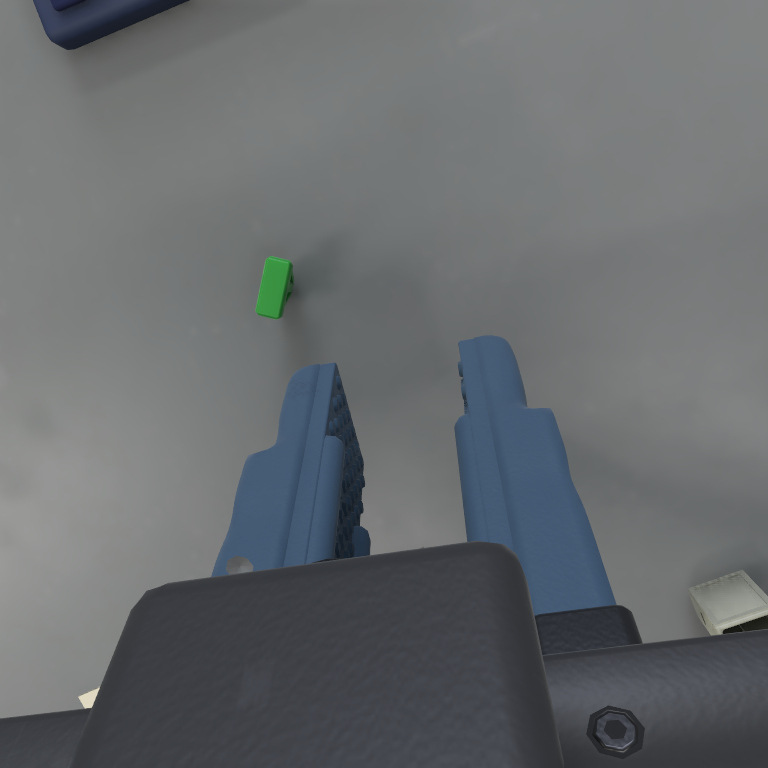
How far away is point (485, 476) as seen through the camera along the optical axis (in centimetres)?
11.1

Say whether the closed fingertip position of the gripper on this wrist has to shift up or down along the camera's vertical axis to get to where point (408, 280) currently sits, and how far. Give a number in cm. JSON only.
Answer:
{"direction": "up", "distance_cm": 3.3}

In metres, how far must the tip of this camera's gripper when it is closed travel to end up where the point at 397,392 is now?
0.045

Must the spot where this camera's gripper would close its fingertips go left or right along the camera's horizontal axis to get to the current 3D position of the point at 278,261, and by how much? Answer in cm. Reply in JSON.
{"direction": "left", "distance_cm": 3.2}

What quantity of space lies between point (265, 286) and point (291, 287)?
1.5cm

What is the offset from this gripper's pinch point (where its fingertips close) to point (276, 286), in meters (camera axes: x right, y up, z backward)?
(-0.033, 0.029, -0.026)

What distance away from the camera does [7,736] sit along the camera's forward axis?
75mm

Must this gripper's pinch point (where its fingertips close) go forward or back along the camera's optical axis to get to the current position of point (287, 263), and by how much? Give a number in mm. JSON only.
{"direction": "forward", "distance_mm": 25}

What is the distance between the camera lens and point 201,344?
205 mm

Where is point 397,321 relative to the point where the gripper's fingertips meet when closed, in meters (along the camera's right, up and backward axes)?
(-0.002, 0.022, -0.041)

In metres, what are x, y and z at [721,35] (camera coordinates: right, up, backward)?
(0.084, 0.087, -0.180)

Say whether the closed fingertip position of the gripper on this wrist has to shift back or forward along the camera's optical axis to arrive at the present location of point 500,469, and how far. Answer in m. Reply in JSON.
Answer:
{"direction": "back", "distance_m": 0.048}

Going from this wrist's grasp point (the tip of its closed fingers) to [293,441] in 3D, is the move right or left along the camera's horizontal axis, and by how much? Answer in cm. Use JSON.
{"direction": "left", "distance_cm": 2.1}

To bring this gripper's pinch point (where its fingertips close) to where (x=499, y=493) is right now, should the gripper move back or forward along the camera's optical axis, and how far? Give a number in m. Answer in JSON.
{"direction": "back", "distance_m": 0.051}

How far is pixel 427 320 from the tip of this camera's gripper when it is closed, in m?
0.047

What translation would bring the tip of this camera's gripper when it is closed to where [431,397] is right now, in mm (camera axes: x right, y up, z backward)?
(8, 1, -44)

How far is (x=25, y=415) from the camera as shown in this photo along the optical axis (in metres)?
0.214

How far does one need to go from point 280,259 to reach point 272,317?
15mm

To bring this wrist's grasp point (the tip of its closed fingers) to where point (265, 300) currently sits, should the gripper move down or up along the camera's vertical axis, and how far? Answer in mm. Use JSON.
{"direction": "up", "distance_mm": 26}

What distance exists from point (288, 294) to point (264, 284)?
0.050 ft
